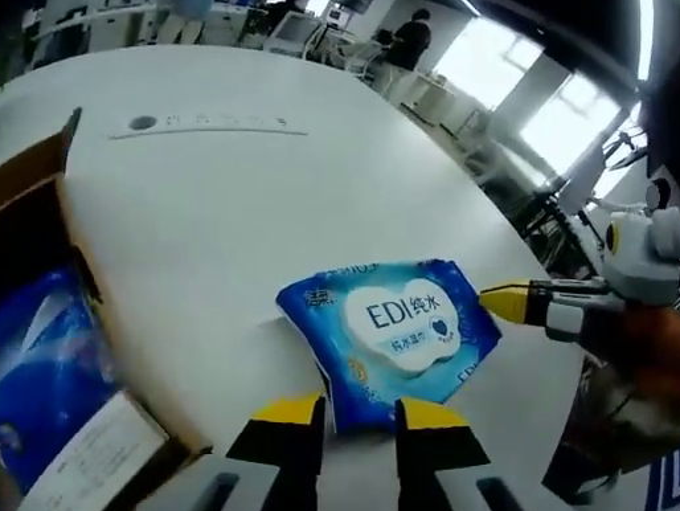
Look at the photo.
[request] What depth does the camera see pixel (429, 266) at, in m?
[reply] ~0.25m
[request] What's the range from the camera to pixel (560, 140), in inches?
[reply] ~109in
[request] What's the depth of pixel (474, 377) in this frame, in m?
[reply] ~0.24m
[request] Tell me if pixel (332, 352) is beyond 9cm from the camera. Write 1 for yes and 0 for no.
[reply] 1
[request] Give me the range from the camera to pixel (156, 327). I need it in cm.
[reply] ~15cm
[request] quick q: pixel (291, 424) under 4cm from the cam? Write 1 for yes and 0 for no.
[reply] 0
